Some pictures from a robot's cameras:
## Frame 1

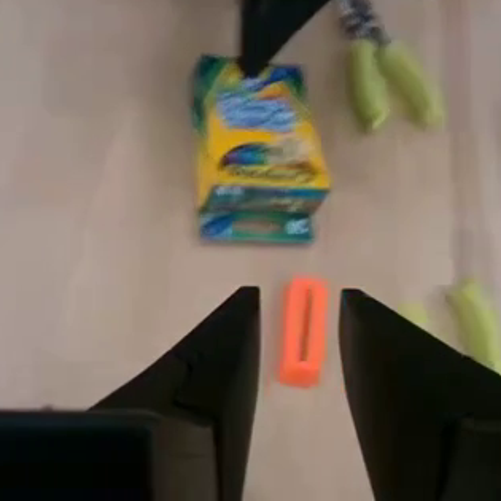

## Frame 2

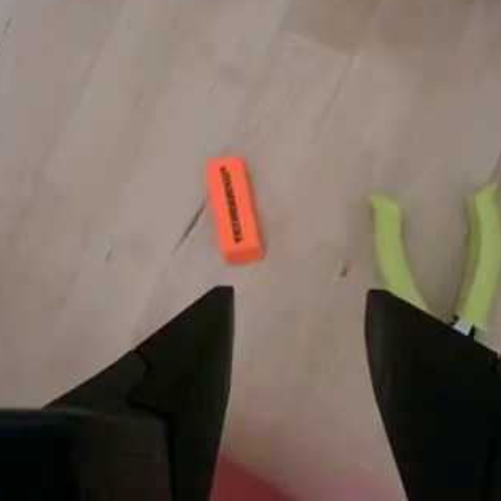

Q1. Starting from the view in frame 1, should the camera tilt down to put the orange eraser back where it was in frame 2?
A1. yes

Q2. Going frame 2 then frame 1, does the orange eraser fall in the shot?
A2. yes

